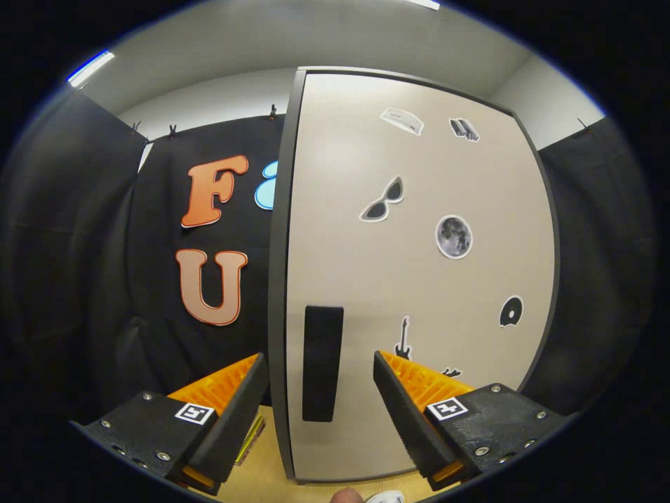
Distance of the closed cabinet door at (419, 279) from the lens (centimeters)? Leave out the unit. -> 20.2
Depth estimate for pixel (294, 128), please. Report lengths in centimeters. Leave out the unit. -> 21.8
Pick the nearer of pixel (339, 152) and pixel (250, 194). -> pixel (339, 152)
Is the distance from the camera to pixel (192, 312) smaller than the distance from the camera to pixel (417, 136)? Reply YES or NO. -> NO
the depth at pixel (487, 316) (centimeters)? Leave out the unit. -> 20.0
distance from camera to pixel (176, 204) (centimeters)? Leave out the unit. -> 74.1
